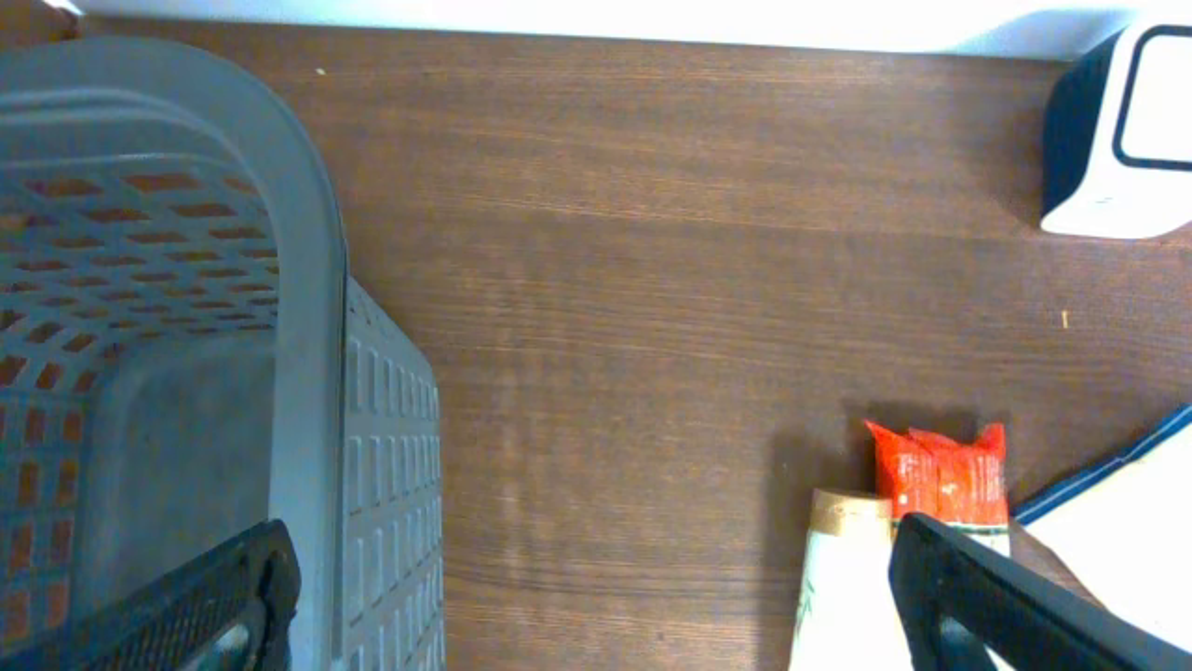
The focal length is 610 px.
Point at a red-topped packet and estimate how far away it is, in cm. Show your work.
Location: (941, 481)
Opposite edges: (879, 487), (1003, 489)
Size in the image = sqrt((1003 - 879)^2 + (489 - 487)^2) = 124 px
True size: about 7.4 cm
Distance = focal length * true size / size in the image = 610 * 7.4 / 124 = 36.4 cm
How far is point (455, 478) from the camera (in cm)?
42.4
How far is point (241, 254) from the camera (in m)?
0.296
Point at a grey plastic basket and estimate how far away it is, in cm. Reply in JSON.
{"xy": [220, 394], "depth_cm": 43.1}
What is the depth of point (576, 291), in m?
0.446
